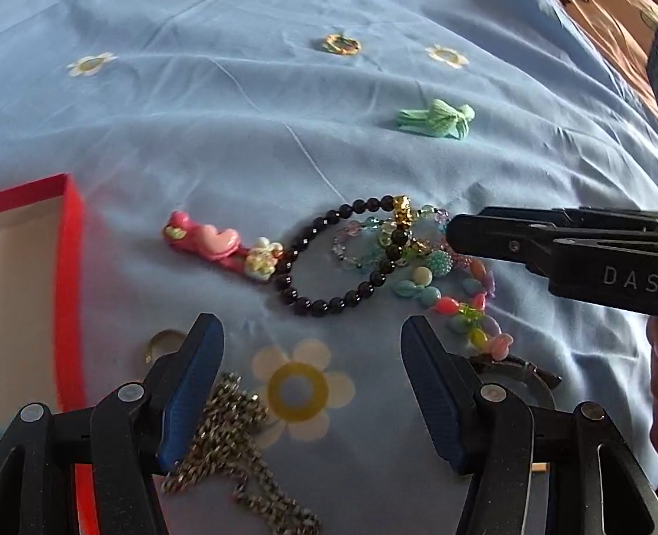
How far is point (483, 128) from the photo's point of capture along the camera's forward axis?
9.11 inches

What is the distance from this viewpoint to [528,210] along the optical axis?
0.529ft

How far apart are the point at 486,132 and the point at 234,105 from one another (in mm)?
177

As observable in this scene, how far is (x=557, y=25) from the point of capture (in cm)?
37.2

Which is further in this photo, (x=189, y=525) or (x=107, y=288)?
(x=107, y=288)

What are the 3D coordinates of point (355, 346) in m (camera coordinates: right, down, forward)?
(0.012, 0.035, 0.158)

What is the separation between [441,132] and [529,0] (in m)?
0.414

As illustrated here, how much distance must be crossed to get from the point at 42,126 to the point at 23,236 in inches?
3.71

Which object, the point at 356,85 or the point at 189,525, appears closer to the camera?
the point at 189,525

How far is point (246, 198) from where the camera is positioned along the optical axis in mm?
187

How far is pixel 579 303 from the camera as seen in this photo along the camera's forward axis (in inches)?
6.68

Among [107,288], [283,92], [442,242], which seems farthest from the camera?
[283,92]

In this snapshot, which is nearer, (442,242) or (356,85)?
(442,242)

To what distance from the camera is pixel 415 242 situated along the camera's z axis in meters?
0.182

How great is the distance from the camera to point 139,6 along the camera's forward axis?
0.250 meters

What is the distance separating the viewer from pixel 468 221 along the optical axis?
157mm

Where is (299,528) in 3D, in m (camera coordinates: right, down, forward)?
(-0.010, 0.101, 0.113)

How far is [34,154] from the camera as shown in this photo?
0.171 m

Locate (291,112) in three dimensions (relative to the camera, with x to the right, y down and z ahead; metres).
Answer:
(-0.024, -0.099, 0.217)

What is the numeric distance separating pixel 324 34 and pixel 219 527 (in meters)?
0.365

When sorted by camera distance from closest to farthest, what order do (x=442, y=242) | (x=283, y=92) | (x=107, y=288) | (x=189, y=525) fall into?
1. (x=189, y=525)
2. (x=107, y=288)
3. (x=442, y=242)
4. (x=283, y=92)

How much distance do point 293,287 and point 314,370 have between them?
0.040 metres

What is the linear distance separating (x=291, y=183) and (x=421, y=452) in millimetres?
149
